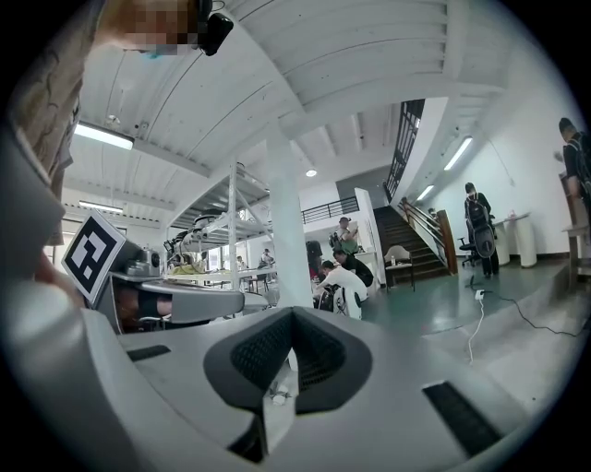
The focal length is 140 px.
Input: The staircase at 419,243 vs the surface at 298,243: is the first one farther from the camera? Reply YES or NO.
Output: YES.
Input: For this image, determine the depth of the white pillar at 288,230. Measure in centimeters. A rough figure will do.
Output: 116 cm.
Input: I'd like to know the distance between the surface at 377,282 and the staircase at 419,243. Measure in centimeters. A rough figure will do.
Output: 156 cm.
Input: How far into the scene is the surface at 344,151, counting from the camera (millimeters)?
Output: 5606 mm.
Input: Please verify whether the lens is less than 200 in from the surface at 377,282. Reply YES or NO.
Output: YES.
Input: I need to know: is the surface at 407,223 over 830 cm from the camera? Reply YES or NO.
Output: NO.
